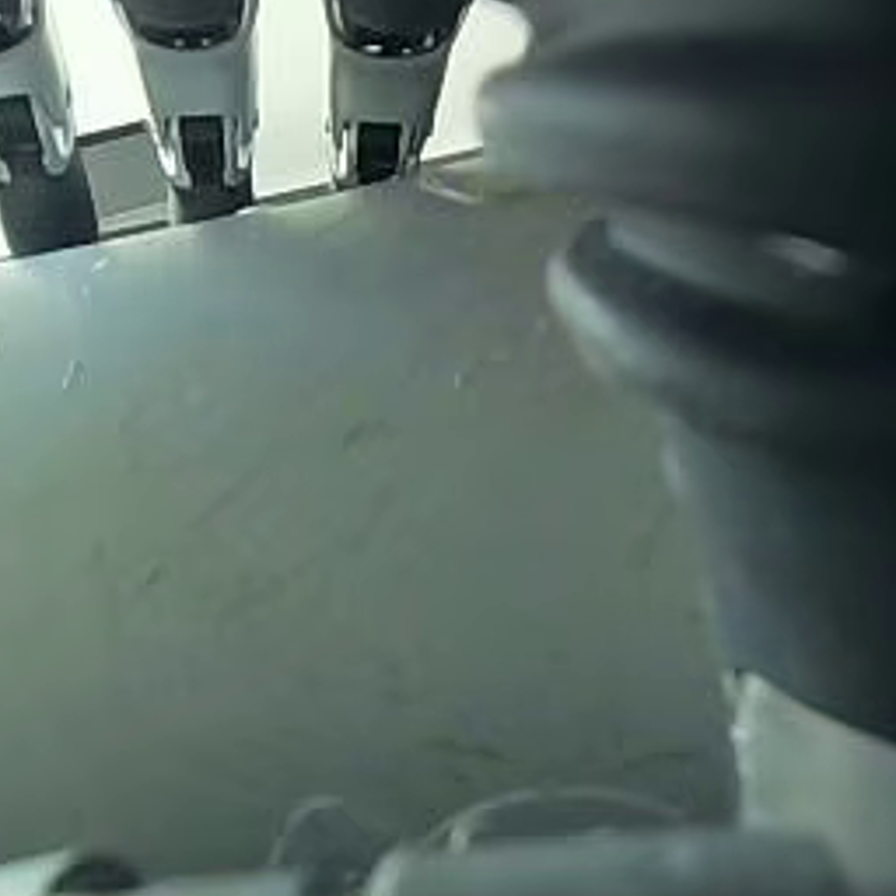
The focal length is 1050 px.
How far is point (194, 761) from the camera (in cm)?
8.4
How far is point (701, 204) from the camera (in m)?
0.05
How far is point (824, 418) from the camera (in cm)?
5.1
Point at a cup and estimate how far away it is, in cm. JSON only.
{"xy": [278, 519], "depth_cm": 8.7}
